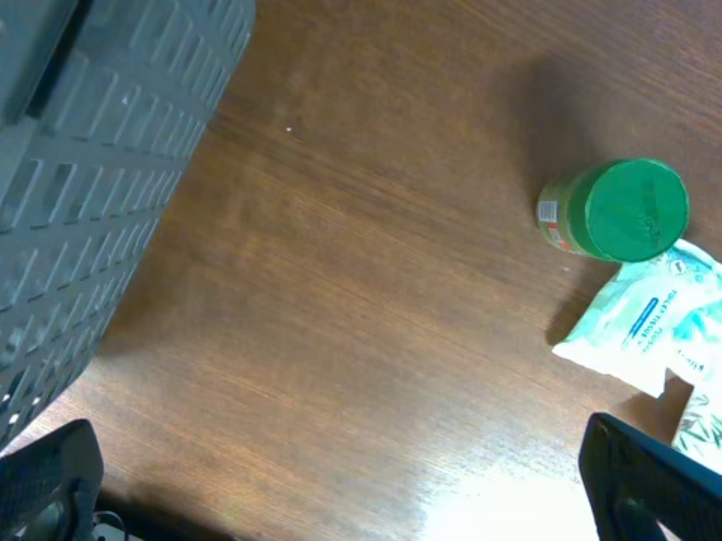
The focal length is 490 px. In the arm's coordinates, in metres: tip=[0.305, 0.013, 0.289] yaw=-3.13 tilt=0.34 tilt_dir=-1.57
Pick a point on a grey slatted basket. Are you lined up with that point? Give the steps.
Grey slatted basket: at (50, 197)
Spot straight below the gripper: (343, 272)
Gap right in the image ≈ -0.109 m
Gap up in the image ≈ 0.051 m
Image right, in the arm's axes = (cos(yaw), sin(yaw)) = (cos(-3.13), sin(-3.13)) = (-1.000, -0.012)
Image up, in the arm's axes = (-sin(yaw), cos(yaw)) = (0.012, -1.000)
Move = gap right * image right + gap up * image up = -0.109 * (-1.000, -0.012) + 0.051 * (0.012, -1.000) = (0.110, -0.050) m
Goal = tip + move = (0.305, 0.013) + (0.110, -0.050) = (0.415, -0.037) m
Length of the move = sqrt(0.110^2 + (-0.050)^2) = 0.121 m
Lined up (within 0.02 m)? 0.121 >= 0.02, so no
